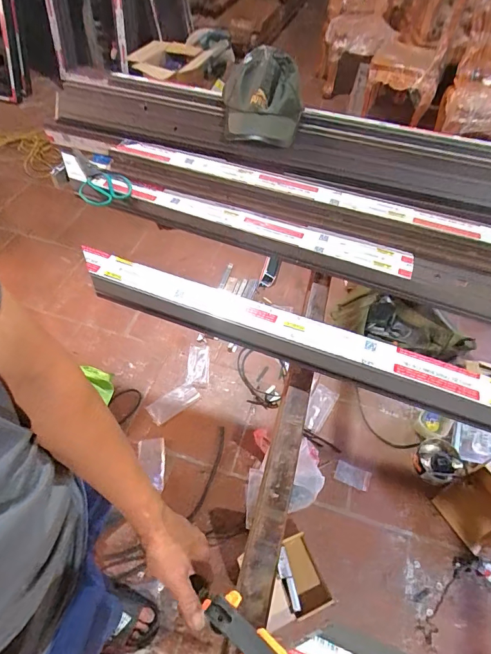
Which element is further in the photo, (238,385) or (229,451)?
(238,385)

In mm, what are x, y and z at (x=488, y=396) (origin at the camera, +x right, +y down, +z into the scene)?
(346, 100, 553)

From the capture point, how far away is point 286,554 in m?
1.158

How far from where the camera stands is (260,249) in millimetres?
738

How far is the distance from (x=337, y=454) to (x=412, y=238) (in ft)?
2.955

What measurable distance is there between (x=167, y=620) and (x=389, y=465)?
84.5 cm

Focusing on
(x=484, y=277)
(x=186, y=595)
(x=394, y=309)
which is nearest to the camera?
(x=186, y=595)

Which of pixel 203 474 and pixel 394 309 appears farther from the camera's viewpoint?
pixel 394 309

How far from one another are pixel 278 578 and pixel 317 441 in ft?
1.474

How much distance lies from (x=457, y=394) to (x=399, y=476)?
92.8 centimetres

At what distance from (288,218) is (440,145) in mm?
403

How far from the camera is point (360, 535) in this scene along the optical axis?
4.041ft

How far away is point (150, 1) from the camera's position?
2.093m

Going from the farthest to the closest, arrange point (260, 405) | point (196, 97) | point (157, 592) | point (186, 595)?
point (260, 405) → point (157, 592) → point (196, 97) → point (186, 595)

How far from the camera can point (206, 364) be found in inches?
60.41

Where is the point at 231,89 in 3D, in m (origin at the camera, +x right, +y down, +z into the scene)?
(-0.028, -0.489, 0.795)

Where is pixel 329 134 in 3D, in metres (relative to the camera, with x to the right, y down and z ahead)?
(0.180, -0.412, 0.826)

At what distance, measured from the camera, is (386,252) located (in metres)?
0.717

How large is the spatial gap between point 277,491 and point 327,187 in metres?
0.542

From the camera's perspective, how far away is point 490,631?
1.096 m

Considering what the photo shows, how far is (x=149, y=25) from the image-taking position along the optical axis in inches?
83.31

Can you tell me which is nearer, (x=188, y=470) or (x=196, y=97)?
(x=196, y=97)

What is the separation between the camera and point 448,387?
55.7 cm
